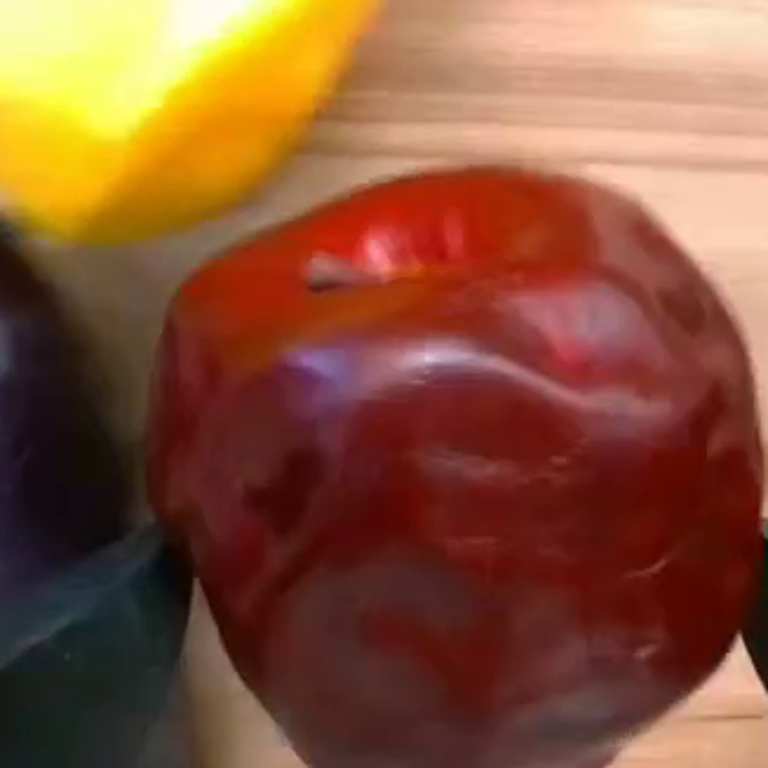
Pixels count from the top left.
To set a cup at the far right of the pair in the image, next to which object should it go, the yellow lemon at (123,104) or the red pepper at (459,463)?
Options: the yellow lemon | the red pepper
the red pepper
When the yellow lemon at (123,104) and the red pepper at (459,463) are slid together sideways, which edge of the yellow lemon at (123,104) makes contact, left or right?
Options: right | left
right
